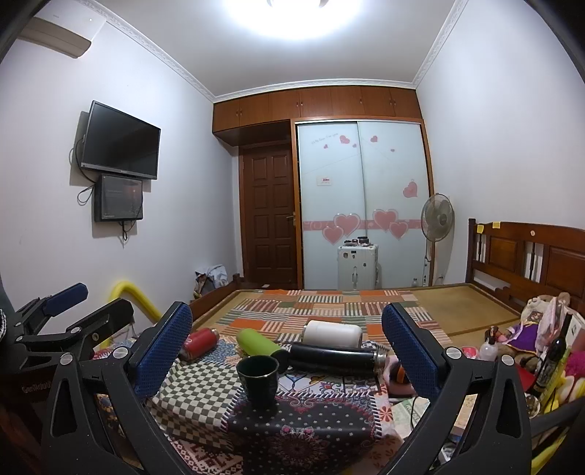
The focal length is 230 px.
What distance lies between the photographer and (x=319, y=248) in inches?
95.20

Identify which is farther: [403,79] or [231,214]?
[231,214]

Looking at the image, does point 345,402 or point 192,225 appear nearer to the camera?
point 345,402

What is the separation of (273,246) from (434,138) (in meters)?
2.453

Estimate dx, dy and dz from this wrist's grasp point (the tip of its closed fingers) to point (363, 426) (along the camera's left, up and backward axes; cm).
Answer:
(-12.4, -26.0, -12.7)

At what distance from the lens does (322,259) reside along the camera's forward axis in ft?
7.931

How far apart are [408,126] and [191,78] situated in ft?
8.125

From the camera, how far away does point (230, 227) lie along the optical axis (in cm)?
307.7

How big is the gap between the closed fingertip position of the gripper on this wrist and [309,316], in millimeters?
1120

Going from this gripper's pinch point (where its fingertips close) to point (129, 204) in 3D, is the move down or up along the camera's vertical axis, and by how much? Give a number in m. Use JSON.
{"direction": "up", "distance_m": 0.292}

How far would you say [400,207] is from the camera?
2178mm

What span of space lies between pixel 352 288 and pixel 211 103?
8.949 ft

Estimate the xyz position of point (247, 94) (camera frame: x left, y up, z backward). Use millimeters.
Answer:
(470, 1819, -2334)

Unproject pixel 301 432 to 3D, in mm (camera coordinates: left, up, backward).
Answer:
(-25, -299, -263)

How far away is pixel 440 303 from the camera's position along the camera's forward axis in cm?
111.4

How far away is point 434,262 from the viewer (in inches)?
79.27

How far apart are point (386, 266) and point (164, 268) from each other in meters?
2.176

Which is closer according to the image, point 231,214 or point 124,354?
point 124,354

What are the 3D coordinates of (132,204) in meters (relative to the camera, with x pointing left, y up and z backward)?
(1.041, 0.260, -1.266)

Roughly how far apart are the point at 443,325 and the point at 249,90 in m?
2.970

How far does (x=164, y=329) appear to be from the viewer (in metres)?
0.087

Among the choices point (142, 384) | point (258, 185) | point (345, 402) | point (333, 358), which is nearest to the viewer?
point (142, 384)

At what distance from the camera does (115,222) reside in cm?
118.8

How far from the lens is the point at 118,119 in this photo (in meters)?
1.018

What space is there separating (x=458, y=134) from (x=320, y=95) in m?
1.579

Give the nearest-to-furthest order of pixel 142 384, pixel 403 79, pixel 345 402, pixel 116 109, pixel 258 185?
1. pixel 142 384
2. pixel 345 402
3. pixel 116 109
4. pixel 403 79
5. pixel 258 185

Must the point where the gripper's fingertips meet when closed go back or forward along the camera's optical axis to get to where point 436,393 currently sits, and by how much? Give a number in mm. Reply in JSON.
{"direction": "back", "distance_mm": 73}
